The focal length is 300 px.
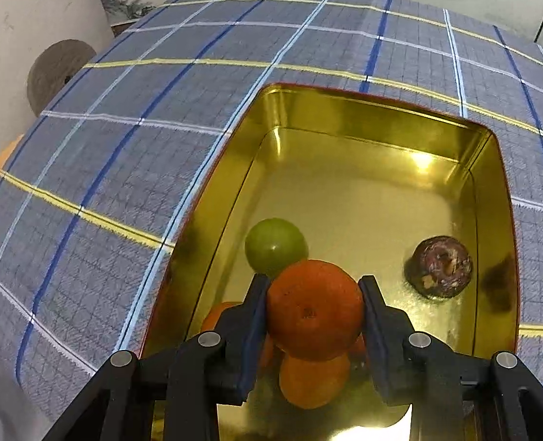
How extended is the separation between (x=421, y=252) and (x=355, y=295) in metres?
0.085

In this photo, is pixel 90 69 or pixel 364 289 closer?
pixel 364 289

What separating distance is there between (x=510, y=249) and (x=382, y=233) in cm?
8.6

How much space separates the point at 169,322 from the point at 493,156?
226 millimetres

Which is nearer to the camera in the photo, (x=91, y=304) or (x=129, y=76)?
(x=91, y=304)

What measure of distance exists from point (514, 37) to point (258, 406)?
63.9cm

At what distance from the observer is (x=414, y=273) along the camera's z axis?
161mm

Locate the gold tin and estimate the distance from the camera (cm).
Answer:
[360,119], 20.5 cm

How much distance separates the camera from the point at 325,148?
22.4cm

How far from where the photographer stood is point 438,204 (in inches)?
7.54

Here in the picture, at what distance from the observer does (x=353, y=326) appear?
94 mm

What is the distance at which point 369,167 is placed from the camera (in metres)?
0.212

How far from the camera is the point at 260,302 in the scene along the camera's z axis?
99 millimetres

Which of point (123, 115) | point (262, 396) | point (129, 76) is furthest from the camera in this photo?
point (129, 76)

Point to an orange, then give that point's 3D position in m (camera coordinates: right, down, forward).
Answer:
(314, 308), at (0.013, 0.029, 0.094)

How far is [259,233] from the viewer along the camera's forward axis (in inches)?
6.35

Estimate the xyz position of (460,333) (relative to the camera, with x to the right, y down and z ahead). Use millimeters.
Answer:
(114, 73, 148)

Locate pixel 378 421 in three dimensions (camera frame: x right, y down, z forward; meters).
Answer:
(0.055, 0.116, 0.132)

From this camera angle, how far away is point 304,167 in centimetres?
21.9
